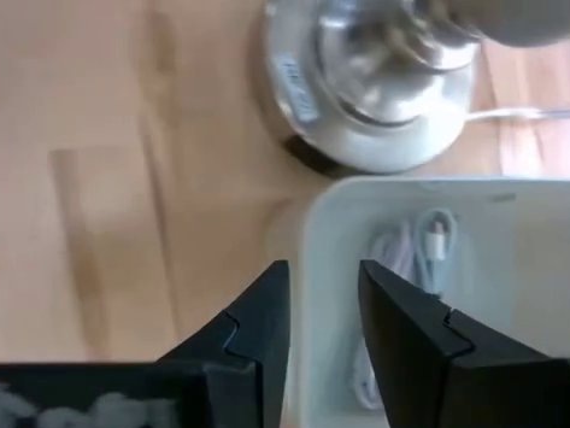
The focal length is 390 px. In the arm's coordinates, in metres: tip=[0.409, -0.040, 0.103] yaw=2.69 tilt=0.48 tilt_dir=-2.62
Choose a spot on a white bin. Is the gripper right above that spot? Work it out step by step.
White bin: pixel (539, 229)
Spot straight below the gripper: (258, 254)
Error right in the picture ≈ 0.178 m
Error up in the picture ≈ 0.014 m
Picture right, in the arm's axes = (cos(yaw), sin(yaw)) = (cos(2.69), sin(2.69)) = (-0.900, 0.436)
Picture up, in the arm's axes = (-sin(yaw), cos(yaw)) = (-0.436, -0.900)
Move = error right * picture right + error up * picture up = 0.178 * (-0.900, 0.436) + 0.014 * (-0.436, -0.900) = (-0.166, 0.065) m
Goal = tip + move = (0.409, -0.040) + (-0.166, 0.065) = (0.243, 0.025) m
Length of the move = sqrt((-0.166)^2 + 0.065^2) = 0.178 m
Lined up (within 0.02 m)? 0.178 >= 0.02, so no
